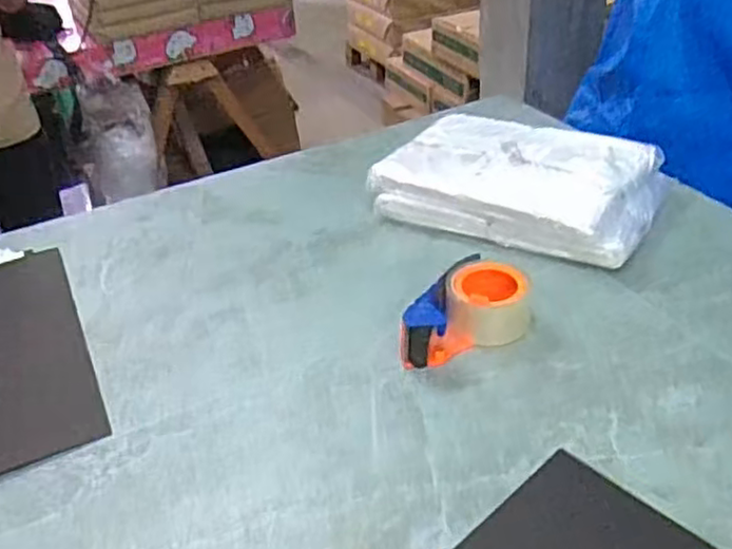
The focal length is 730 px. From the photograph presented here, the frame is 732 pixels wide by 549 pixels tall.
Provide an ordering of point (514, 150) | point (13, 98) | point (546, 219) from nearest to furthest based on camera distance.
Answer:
point (546, 219) → point (514, 150) → point (13, 98)

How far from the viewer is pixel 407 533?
1.946 feet

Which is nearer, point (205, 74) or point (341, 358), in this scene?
point (341, 358)

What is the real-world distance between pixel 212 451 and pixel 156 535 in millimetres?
96

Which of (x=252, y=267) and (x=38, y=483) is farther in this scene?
(x=252, y=267)

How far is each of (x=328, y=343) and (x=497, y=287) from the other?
194 millimetres

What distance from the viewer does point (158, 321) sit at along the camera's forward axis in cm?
86.5

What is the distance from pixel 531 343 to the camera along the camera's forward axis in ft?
2.52

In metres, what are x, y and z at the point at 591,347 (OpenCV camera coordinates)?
(0.235, 0.076, 0.758)

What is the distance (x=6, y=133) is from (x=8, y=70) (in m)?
0.15

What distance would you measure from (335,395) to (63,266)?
0.47 meters

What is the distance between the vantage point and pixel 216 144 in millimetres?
2553

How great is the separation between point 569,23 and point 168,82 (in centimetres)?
136.6

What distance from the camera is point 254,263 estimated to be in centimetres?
95.6

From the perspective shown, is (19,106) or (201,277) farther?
(19,106)

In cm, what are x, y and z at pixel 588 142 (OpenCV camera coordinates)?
(31.4, -18.7, 103.1)

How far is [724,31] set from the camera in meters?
1.35

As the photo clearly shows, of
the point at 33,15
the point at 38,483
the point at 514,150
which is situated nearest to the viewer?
the point at 38,483

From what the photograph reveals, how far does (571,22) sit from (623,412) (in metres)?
2.13

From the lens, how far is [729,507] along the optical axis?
0.58 metres

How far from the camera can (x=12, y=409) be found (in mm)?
912

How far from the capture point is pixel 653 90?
4.980 feet

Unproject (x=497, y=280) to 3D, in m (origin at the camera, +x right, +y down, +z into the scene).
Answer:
(0.142, 0.006, 0.788)
